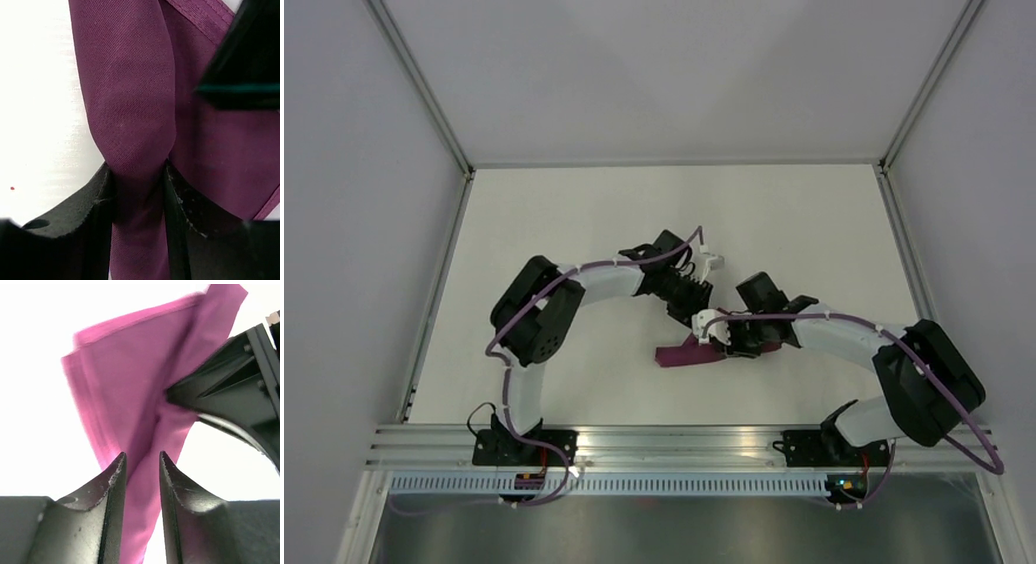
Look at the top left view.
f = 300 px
> I want to know how far the napkin at (128, 82) is from the camera. Tell me briefly.
About 0.122 m from the camera.
> How far laterally do the gripper fingers have to travel to be aligned with the napkin at (128, 82)? Tell me briefly.
My estimate is 0.003 m left.
